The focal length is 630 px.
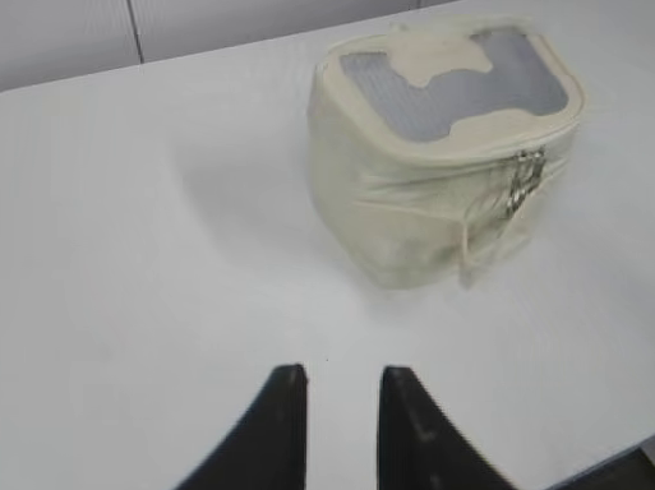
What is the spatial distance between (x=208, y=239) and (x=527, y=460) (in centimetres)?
28.1

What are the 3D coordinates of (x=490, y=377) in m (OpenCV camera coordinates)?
(0.110, 0.089, 0.423)

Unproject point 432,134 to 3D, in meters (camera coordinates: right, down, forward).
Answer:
(0.064, -0.067, 0.382)

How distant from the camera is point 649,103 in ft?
2.102

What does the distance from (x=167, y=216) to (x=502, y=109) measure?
0.278 meters

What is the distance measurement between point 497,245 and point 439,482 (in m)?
0.411

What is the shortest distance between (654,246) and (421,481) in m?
0.496

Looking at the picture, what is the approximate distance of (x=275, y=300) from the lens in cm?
46.2

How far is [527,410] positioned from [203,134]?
0.373m

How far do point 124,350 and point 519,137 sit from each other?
29.4 centimetres

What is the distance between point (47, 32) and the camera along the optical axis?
24.82 inches

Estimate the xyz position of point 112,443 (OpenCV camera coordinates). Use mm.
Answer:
(-130, 121, 386)

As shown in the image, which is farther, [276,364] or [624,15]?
[624,15]

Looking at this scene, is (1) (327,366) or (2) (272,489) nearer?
(2) (272,489)

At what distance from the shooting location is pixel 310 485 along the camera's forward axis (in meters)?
0.371

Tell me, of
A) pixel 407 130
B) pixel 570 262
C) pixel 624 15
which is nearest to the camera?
pixel 407 130

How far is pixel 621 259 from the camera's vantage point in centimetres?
49.7

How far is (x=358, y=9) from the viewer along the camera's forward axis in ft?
2.527

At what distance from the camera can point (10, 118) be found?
60.1cm

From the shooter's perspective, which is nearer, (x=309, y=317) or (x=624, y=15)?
(x=309, y=317)

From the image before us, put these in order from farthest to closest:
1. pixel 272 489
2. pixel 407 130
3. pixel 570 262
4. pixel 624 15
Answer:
1. pixel 624 15
2. pixel 570 262
3. pixel 407 130
4. pixel 272 489

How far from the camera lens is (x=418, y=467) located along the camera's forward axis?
0.271 ft

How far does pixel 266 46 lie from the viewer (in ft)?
2.295
